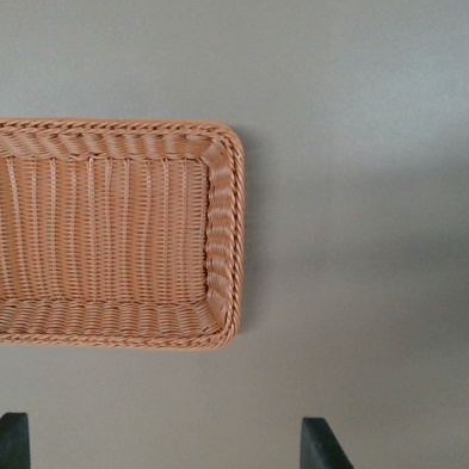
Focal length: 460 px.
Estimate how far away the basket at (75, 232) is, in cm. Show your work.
Real size ≈ 24.6 cm
Opposite edges: (75, 344), (81, 119)
Apparent size = √((81 − 75)² + (344 − 119)²) = 225 px
Distance = focal length × real size / apparent size = 460 × 24.6 / 225 = 50.3 cm
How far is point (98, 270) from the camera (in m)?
0.564
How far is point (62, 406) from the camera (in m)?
0.606
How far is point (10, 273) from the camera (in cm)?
56.6
